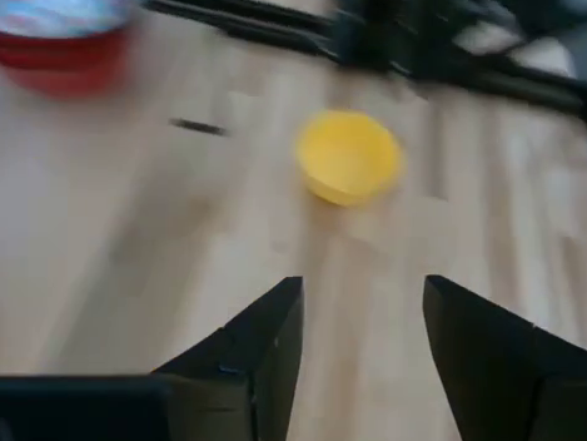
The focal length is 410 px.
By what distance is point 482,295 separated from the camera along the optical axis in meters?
0.429

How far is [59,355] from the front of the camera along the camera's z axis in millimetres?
369

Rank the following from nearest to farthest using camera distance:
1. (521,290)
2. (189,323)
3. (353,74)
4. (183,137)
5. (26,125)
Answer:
(26,125)
(189,323)
(521,290)
(183,137)
(353,74)

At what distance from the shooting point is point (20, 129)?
306mm

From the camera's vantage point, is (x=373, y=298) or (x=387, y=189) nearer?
(x=373, y=298)

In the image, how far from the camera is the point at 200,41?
0.597 metres

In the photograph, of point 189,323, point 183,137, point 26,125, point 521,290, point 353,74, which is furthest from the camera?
point 353,74

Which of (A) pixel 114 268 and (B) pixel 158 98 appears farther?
(A) pixel 114 268

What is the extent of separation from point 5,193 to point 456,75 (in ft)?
1.847

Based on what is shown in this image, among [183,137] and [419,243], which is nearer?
[419,243]

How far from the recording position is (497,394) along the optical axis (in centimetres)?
6.7

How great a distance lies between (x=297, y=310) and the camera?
92 millimetres

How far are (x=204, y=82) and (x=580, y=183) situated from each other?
1.746 ft

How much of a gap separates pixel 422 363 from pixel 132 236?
0.321 m

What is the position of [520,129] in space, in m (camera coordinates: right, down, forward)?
(0.333, -0.134, 0.567)

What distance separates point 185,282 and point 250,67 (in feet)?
1.077

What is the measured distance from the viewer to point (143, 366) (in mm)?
369

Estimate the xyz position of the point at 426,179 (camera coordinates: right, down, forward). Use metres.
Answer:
(0.169, -0.052, 0.504)

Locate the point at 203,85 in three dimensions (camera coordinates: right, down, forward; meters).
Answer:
(-0.118, -0.179, 0.553)

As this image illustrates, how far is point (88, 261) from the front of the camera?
26.0cm

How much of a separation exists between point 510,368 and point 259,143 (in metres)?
0.470

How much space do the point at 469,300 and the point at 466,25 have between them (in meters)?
0.331

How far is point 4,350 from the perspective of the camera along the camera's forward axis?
23.0 centimetres
